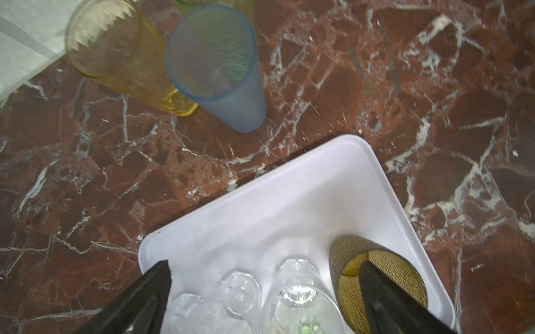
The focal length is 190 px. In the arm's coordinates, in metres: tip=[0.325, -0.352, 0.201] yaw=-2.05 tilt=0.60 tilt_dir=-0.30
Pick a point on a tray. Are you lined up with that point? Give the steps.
Tray: at (327, 195)
Going straight down, the gripper lands at: (279, 219)
Offset right in the picture ~ 0.071 m
Offset up in the picture ~ 0.033 m
Picture right, in the arm's axes = (cos(yaw), sin(yaw)) = (cos(-2.05), sin(-2.05)) = (-0.461, -0.887)
Picture up, in the arm's axes = (-sin(yaw), cos(yaw)) = (0.887, -0.461)
Move = offset right * picture right + offset up * picture up = 0.071 * (-0.461, -0.887) + 0.033 * (0.887, -0.461) = (-0.003, -0.078) m
Goal = tip + move = (0.325, -0.352) + (-0.003, -0.078) = (0.322, -0.430) m
Length of the move = sqrt((-0.003)**2 + (-0.078)**2) = 0.078 m
Lined up (within 0.02 m)? 0.078 >= 0.02, so no
